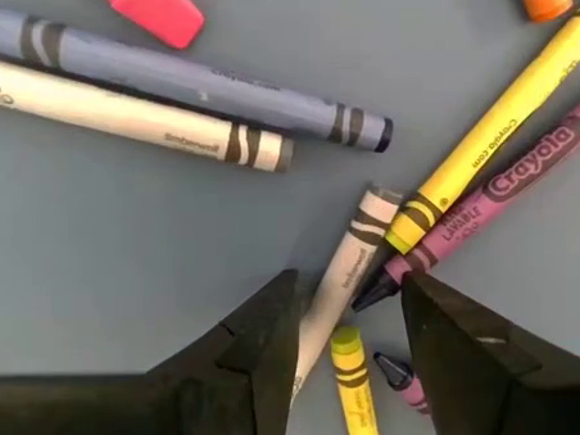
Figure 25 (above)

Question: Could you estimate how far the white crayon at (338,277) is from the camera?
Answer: 10.4 cm

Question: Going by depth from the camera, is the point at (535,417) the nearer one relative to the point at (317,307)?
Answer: yes

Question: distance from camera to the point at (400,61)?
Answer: 9.4 cm

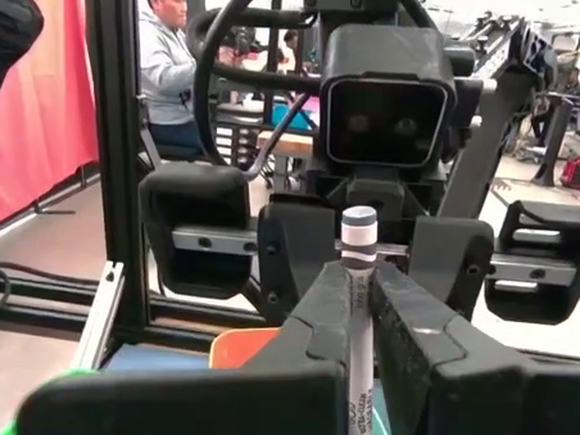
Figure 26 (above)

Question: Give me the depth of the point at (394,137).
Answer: 16.7 cm

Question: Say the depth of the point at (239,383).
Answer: 3.5 cm

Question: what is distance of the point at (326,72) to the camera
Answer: 15.6 cm

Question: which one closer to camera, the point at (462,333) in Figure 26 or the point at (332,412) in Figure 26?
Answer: the point at (332,412) in Figure 26

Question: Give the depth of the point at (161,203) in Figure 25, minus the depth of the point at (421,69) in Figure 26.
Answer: -4.9 cm

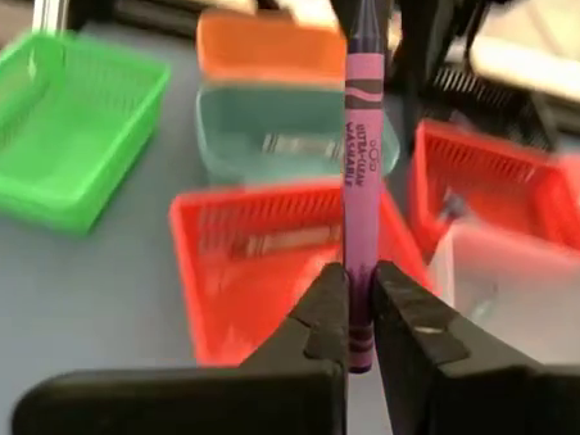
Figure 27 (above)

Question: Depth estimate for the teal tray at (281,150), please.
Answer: 38.9 cm

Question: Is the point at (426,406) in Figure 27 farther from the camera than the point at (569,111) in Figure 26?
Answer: no

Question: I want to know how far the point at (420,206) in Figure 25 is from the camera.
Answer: 9.8 cm

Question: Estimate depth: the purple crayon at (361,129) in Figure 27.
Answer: 9.6 cm

